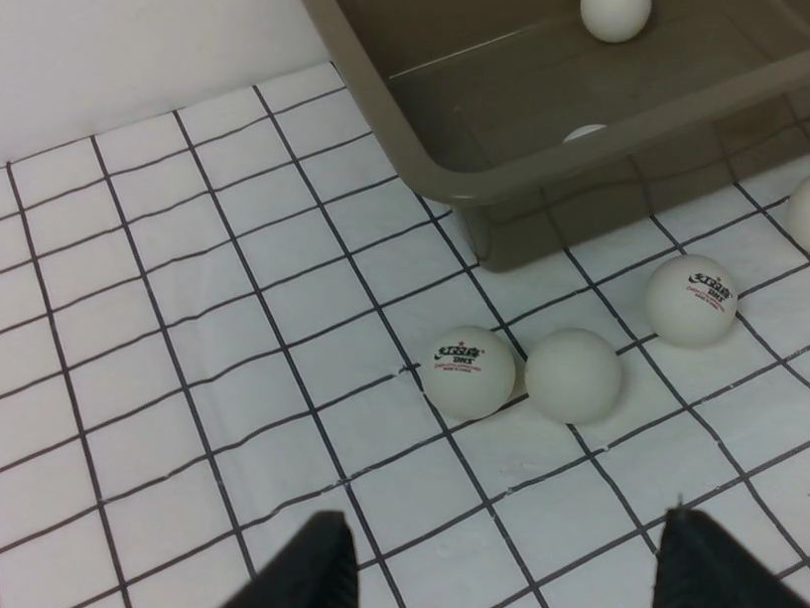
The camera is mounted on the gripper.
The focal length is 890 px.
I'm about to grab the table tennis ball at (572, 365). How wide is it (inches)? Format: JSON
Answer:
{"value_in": 1.6}
